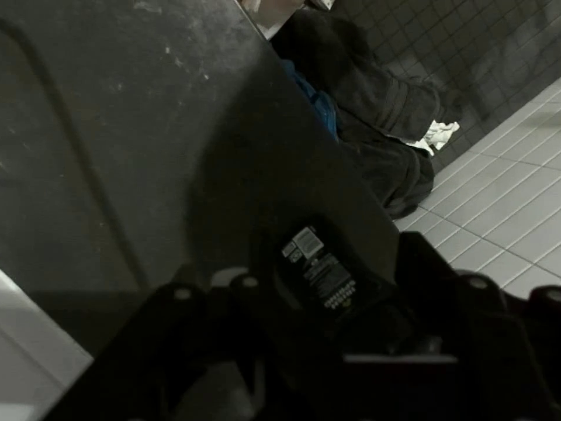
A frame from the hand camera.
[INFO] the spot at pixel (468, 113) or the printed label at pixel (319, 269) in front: The printed label at pixel (319, 269)
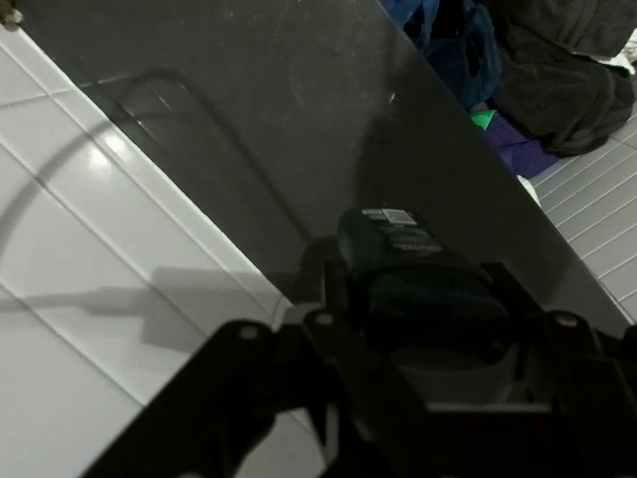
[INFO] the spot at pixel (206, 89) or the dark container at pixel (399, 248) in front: The dark container at pixel (399, 248)
